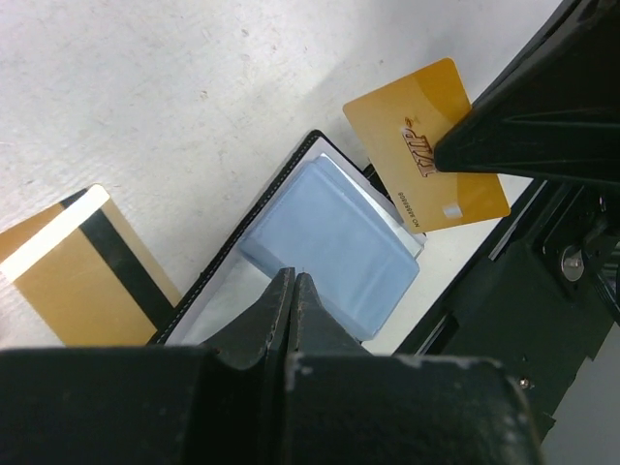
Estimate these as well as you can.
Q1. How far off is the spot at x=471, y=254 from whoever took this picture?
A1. About 274 millimetres.

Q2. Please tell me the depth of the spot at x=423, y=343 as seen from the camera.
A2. About 267 millimetres.

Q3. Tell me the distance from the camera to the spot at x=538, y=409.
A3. About 299 millimetres.

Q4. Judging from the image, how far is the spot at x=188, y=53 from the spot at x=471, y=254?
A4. About 223 millimetres.

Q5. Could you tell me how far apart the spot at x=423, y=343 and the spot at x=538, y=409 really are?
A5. About 123 millimetres.

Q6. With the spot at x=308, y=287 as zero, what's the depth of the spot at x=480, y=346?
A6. About 154 millimetres.

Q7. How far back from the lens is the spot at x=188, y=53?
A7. About 195 millimetres.

